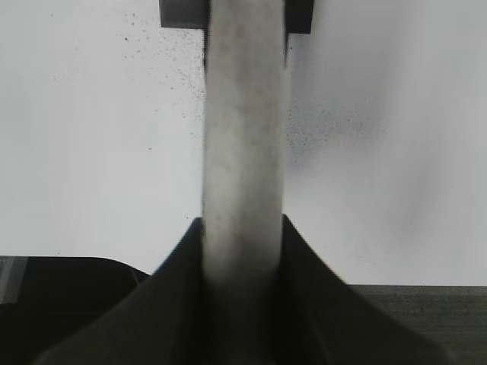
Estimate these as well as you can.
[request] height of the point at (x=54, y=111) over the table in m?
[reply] Relative to the table, the height of the point at (x=54, y=111) is 0.000 m.
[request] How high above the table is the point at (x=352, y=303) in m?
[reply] Relative to the table, the height of the point at (x=352, y=303) is 0.159 m.
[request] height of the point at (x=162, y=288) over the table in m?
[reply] Measured up from the table, the point at (x=162, y=288) is at 0.151 m.
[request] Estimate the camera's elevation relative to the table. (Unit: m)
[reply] The lens's height over the table is 0.208 m.
